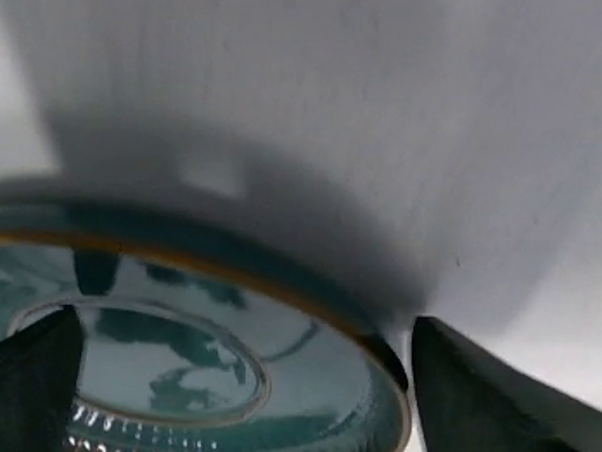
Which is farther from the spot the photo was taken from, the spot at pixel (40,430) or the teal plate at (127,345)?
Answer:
The teal plate at (127,345).
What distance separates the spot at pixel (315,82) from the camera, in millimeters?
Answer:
I'd say 104 millimeters.
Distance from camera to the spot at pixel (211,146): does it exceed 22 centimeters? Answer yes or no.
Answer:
no
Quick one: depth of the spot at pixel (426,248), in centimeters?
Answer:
Depth: 13.2 centimeters.
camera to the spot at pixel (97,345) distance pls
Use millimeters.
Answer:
Looks like 168 millimeters.
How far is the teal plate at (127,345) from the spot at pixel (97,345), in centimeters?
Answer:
Around 0.8 centimeters.
